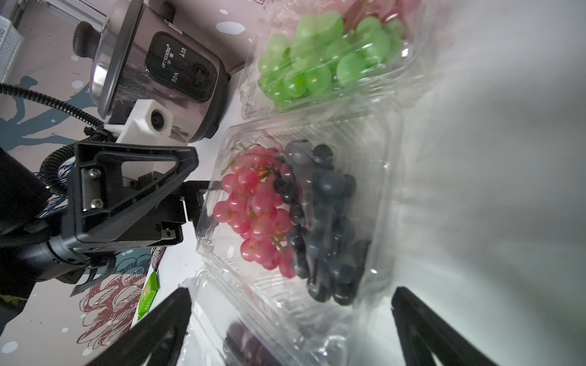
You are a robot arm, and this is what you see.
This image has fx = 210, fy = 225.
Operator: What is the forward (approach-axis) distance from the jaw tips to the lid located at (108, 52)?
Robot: Around 0.266m forward.
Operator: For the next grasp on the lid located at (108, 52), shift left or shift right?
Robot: I'm going with left.
